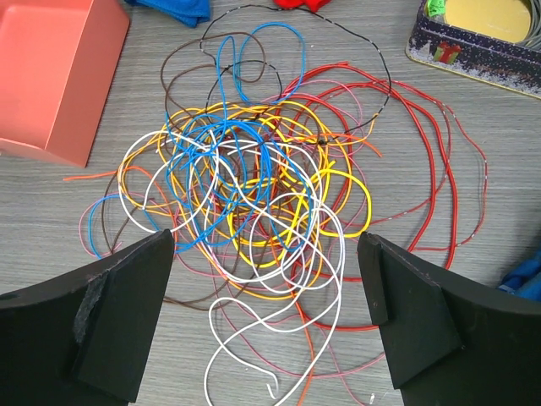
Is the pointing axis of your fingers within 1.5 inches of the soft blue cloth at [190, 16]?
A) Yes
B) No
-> B) No
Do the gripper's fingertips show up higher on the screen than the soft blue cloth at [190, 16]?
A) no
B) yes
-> A) no
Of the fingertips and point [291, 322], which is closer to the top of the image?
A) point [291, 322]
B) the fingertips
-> B) the fingertips
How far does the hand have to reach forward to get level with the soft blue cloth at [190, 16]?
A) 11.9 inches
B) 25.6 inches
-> A) 11.9 inches
